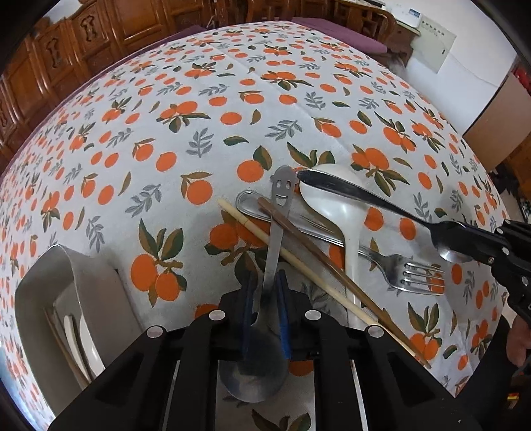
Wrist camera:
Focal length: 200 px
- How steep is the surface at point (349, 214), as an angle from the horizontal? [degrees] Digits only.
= 7
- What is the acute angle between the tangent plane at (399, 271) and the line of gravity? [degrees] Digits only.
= 89
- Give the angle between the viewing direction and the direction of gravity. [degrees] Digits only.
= 23
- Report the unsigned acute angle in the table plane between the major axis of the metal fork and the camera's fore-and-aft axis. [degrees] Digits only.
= 76
